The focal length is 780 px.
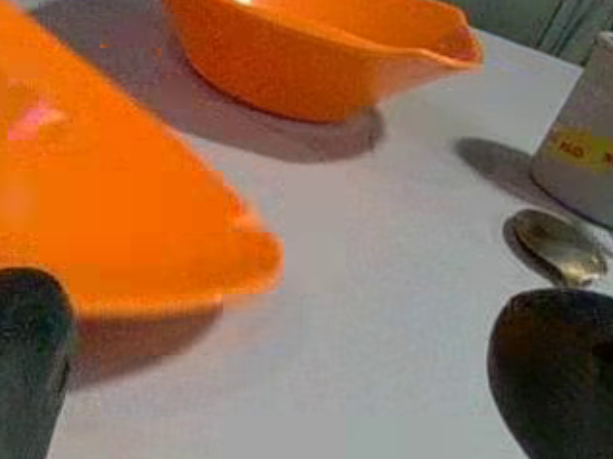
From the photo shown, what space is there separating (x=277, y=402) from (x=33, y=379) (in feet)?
0.391

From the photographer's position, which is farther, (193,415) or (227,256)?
(227,256)

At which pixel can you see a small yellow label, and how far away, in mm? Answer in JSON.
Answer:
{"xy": [588, 148], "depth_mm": 395}

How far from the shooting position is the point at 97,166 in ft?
0.809

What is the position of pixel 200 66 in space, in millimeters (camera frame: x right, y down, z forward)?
(-49, -76, 360)

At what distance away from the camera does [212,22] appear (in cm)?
31.8

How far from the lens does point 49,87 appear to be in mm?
275

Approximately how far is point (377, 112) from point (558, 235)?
0.128 metres

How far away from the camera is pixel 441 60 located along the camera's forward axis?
0.321 m

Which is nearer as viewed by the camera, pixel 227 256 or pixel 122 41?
pixel 227 256

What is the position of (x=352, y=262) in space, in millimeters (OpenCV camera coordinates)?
(15, 11, 269)

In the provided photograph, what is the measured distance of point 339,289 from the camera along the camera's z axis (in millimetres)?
249

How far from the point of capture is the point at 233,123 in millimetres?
343

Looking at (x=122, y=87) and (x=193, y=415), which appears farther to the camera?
(x=122, y=87)

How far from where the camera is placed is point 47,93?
0.272m

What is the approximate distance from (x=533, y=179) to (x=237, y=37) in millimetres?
186

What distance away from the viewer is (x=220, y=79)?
358mm

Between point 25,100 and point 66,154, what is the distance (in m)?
0.034
